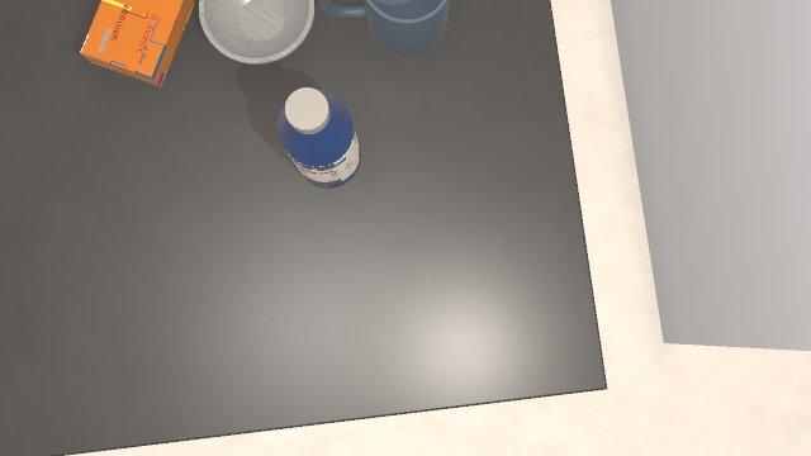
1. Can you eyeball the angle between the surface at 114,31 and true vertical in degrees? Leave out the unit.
90
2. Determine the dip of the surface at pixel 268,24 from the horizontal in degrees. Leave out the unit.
0
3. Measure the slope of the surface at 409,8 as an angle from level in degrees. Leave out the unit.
0
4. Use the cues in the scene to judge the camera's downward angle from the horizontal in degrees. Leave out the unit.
83
